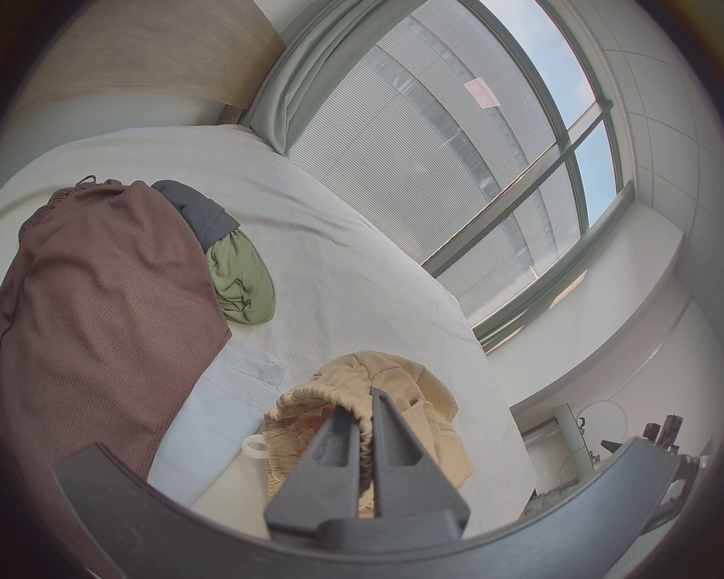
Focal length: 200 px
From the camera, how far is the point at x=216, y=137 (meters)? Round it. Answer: 0.46 meters
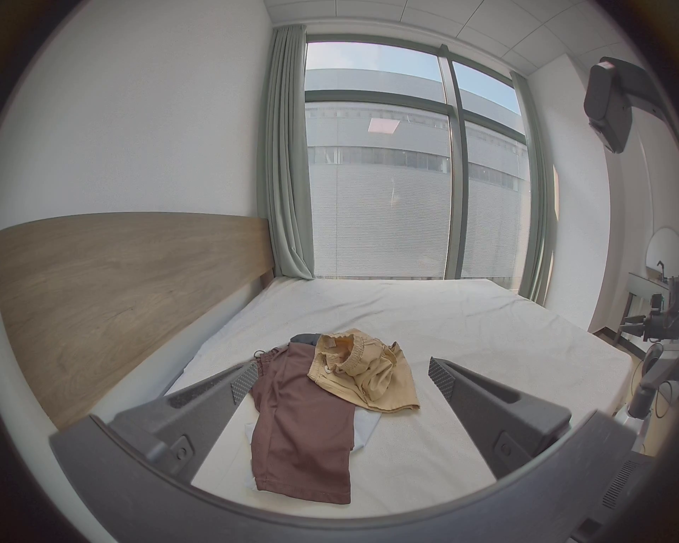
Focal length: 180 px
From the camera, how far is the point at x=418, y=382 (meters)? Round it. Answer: 0.46 meters
